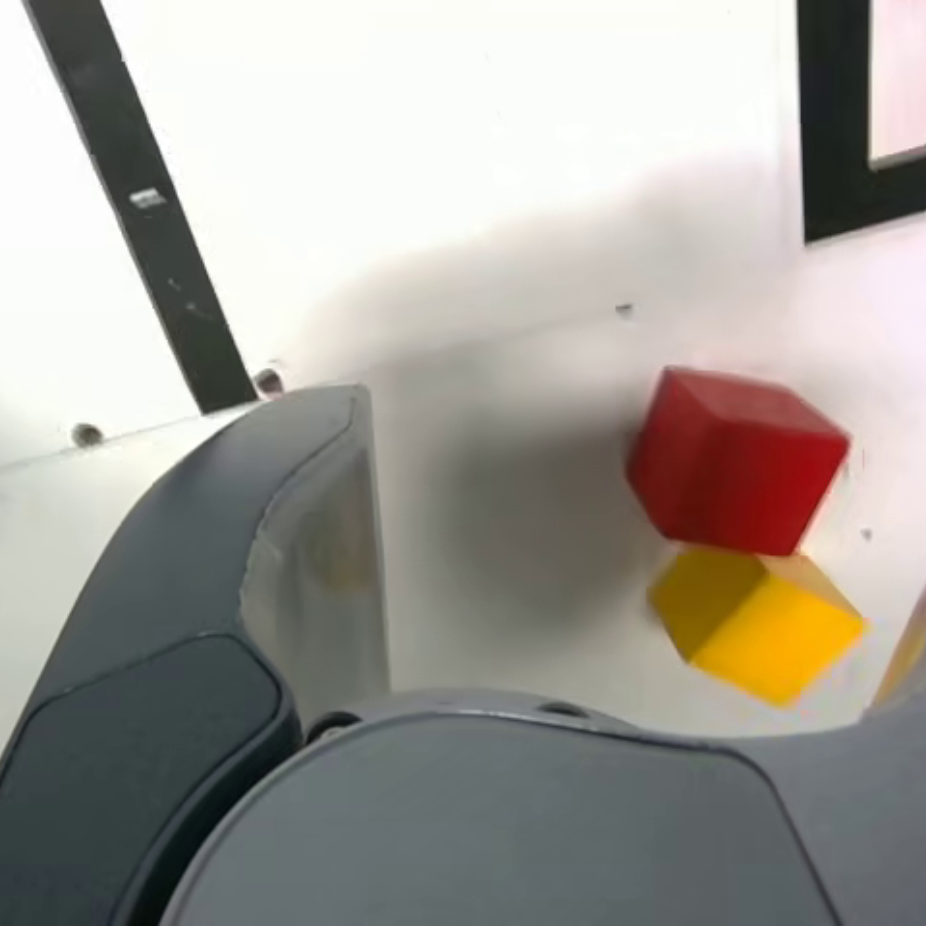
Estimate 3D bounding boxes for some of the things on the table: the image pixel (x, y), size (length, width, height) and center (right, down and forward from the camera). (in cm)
- red cube: [732, 462], [4.0, 3.9, 4.4], [7.6, -0.4, 23.5] cm

